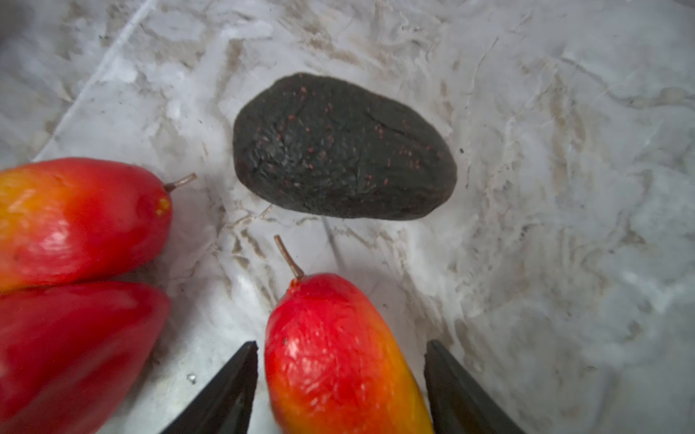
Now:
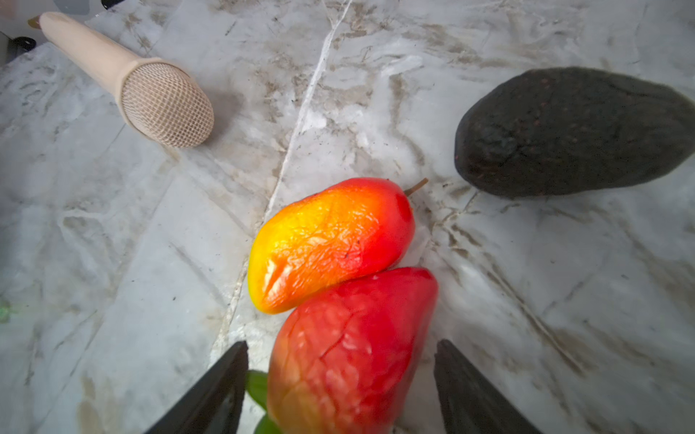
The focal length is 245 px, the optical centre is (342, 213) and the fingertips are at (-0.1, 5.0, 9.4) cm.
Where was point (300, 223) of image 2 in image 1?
out of view
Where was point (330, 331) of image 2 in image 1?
out of view
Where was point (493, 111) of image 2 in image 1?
[251, 112]
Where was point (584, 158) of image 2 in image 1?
[323, 187]
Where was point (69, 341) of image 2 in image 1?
out of view
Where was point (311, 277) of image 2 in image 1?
out of view
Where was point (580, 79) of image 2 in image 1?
[335, 97]
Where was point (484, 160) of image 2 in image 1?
[245, 167]
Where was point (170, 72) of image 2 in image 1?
out of view
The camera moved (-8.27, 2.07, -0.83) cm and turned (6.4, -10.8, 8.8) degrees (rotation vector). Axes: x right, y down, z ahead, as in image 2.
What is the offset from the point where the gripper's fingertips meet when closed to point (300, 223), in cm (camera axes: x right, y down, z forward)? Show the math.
Same point in image 1: out of view, so can't triangulate
Estimated depth ≈ 10.2 cm
Right of the camera = (x - centre x) * depth / focal length = (300 - 342) * 10.2 / 245 = -1.7 cm
Down from the camera = (y - centre y) * depth / focal length = (223 - 213) * 10.2 / 245 = 0.4 cm
From the fingertips = (right, down, depth) - fingertips = (-1.7, 0.4, 10.2) - (-0.1, 5.0, 9.4) = (-1.6, -4.6, 0.8) cm
Between the fingers? no
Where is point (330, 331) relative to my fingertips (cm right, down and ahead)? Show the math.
Same point in image 1: out of view, so can't triangulate
Estimated depth ≈ 8.2 cm
Right of the camera ≈ -0.4 cm
Down from the camera ≈ 3.7 cm
From the fingertips = (right, down, depth) - fingertips = (-0.4, 3.7, 8.2) - (-0.1, 5.0, 9.4) = (-0.3, -1.3, -1.2) cm
Between the fingers? maybe
